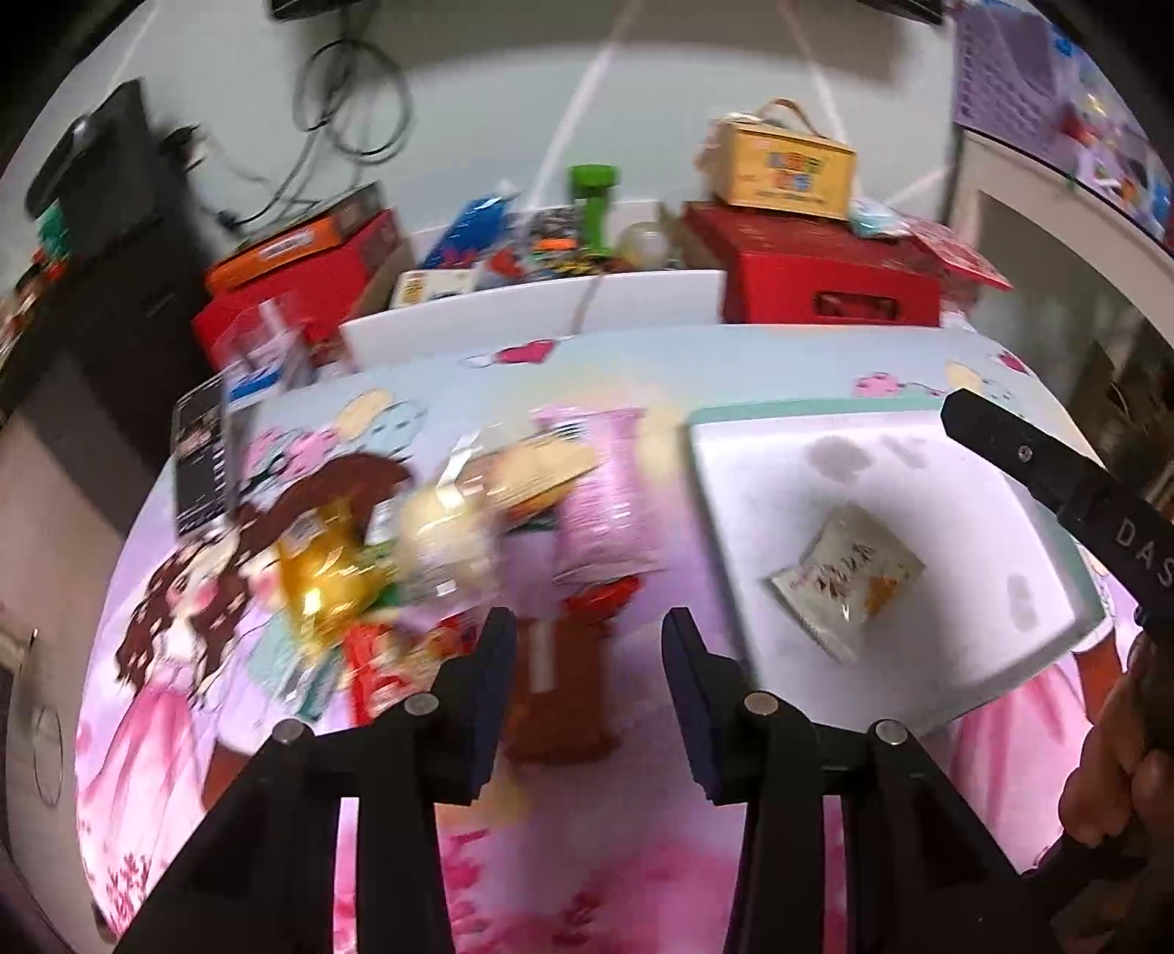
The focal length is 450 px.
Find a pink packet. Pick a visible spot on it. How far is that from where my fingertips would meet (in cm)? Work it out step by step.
Where the fingertips would meet: pixel (583, 622), depth ~ 13.1 cm
Pink packet: pixel (605, 541), depth ~ 22.4 cm
Ahead = object depth - fingertip depth = 22.4 - 13.1 = 9.3 cm
Right of the fingertips ~ 1.1 cm
Down from the fingertips ~ -1.6 cm
Straight-line distance = sqrt(ahead**2 + right**2 + down**2) = sqrt(9.3**2 + 1.1**2 + (-1.6)**2) = 9.5 cm
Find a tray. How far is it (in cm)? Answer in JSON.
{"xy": [919, 660], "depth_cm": 19.2}
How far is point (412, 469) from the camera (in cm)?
31.1
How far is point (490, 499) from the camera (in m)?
0.19
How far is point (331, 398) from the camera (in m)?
0.38
